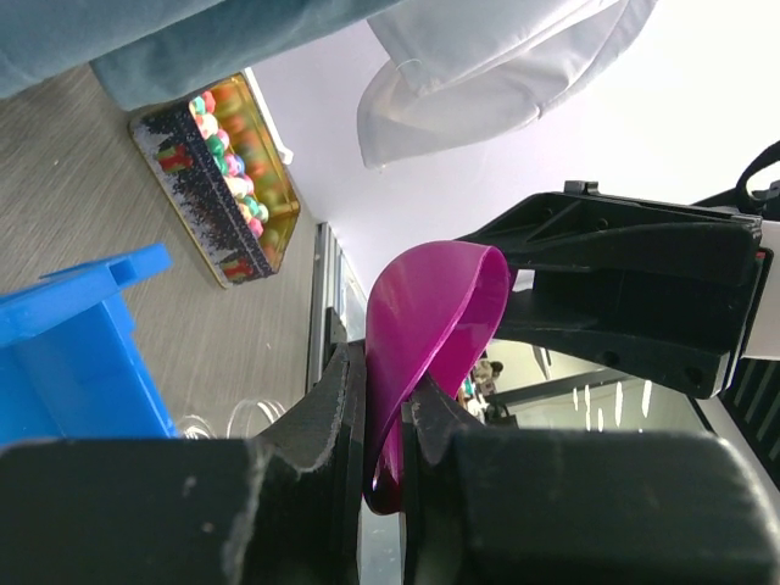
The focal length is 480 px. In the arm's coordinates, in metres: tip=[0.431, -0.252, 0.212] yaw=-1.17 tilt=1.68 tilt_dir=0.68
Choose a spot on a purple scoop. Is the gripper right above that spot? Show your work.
Purple scoop: pixel (436, 301)
Where the gripper would land: left of the image
Gap right in the image ≈ -0.020 m (as if seen from straight overhead; perspective puts the point's pixel right of the landing spot)
Gap up in the image ≈ -0.011 m
Image right, in the arm's axes = (cos(yaw), sin(yaw)) = (cos(-1.17), sin(-1.17)) = (0.390, -0.921)
Image up, in the arm's axes = (-sin(yaw), cos(yaw)) = (0.921, 0.390)
Move = gap right × image right + gap up × image up = -0.020 × (0.390, -0.921) + (-0.011) × (0.921, 0.390) = (-0.018, 0.014) m
Target = tip + move = (0.431, -0.252) + (-0.018, 0.014) = (0.413, -0.238) m
Length of the move = √((-0.018)² + 0.014²) = 0.023 m
Lined up (within 0.02 m)? 0.023 ≥ 0.02, so no
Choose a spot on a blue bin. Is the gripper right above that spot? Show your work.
Blue bin: pixel (74, 377)
Where the gripper would land: left of the image
Gap right in the image ≈ 0.012 m
Gap up in the image ≈ 0.066 m
Image right, in the arm's axes = (cos(yaw), sin(yaw)) = (cos(-1.17), sin(-1.17)) = (0.390, -0.921)
Image up, in the arm's axes = (-sin(yaw), cos(yaw)) = (0.921, 0.390)
Move = gap right × image right + gap up × image up = 0.012 × (0.390, -0.921) + 0.066 × (0.921, 0.390) = (0.065, 0.015) m
Target = tip + move = (0.431, -0.252) + (0.065, 0.015) = (0.496, -0.237) m
Length of the move = √(0.065² + 0.015²) = 0.067 m
Lined up (within 0.02 m)? 0.067 ≥ 0.02, so no
